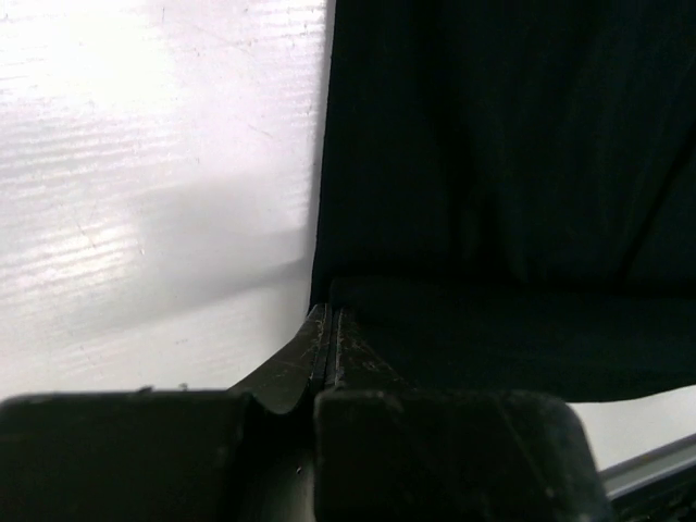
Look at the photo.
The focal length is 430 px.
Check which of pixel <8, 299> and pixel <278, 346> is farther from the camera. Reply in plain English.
Looks like pixel <278, 346>.

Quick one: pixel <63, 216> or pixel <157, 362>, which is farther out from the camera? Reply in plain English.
The farther one is pixel <157, 362>.

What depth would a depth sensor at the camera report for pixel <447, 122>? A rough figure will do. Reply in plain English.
Around 6 inches.

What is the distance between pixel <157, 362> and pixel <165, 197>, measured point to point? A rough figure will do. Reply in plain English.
Roughly 3 inches in a straight line.

